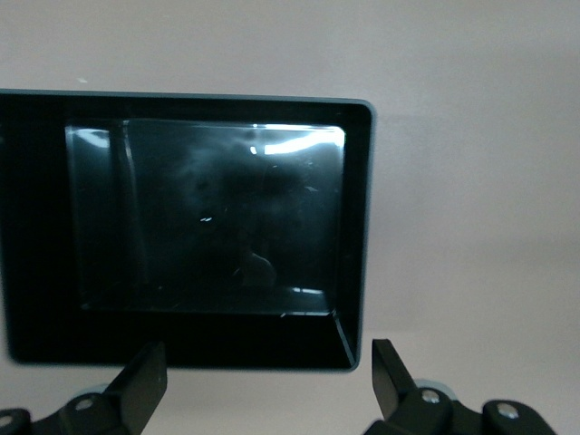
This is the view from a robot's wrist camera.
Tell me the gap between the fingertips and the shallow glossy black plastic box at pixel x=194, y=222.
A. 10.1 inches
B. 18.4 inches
A
